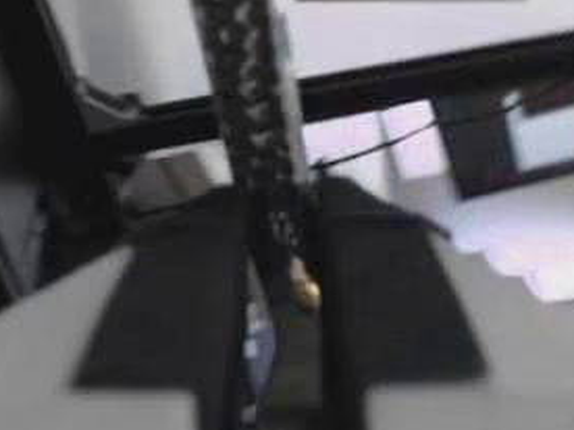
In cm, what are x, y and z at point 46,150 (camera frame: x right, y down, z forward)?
(-12.6, -3.4, 70.0)

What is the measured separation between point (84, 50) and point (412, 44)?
0.191 metres

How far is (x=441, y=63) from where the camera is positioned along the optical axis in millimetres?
693

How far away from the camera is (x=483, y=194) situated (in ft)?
6.454

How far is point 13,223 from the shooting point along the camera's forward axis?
637 millimetres

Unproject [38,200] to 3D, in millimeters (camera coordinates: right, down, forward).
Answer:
(-127, -8, 682)

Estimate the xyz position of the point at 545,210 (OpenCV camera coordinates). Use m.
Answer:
(0.484, -0.008, 2.481)

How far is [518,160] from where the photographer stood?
1.918m

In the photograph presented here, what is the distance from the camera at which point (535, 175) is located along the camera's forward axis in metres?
1.928

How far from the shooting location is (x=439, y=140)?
74.97 inches

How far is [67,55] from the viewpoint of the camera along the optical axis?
715 millimetres

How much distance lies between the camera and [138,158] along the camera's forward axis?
0.737 m

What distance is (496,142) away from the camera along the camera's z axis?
1890mm
